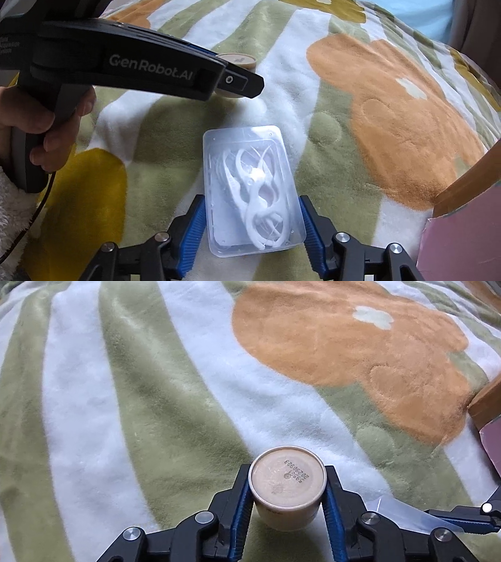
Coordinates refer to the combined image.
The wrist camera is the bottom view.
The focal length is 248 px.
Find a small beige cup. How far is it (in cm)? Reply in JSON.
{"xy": [286, 491], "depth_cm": 10.2}
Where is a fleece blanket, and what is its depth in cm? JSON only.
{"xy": [136, 357], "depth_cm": 16.7}
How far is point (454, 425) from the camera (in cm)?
19.2
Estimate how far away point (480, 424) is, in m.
0.182
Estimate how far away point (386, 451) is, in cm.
16.8
